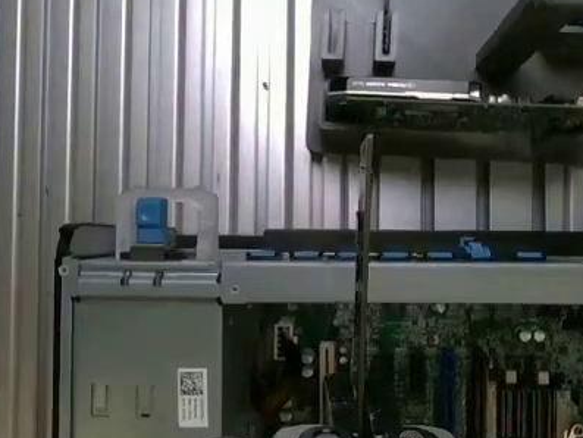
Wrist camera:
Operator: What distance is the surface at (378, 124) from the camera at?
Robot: ~38.3 cm
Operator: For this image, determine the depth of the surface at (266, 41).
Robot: ~42.0 cm
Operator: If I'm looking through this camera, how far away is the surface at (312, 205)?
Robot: ~41.1 cm
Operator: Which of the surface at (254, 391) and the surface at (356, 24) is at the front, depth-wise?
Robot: The surface at (254, 391)
